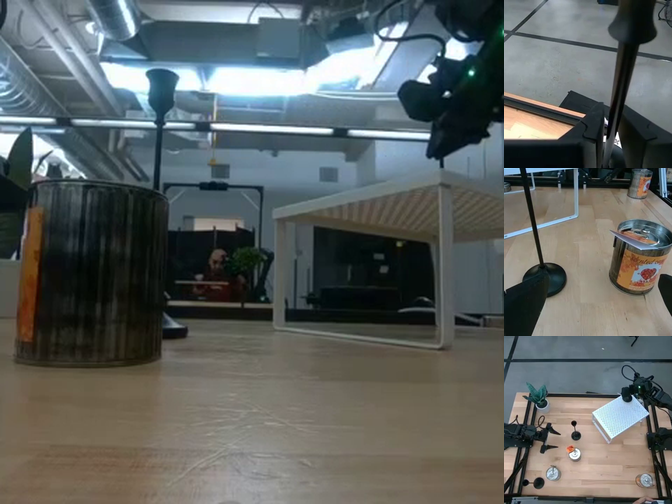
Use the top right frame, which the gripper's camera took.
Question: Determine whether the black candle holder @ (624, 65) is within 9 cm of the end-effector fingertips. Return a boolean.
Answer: True

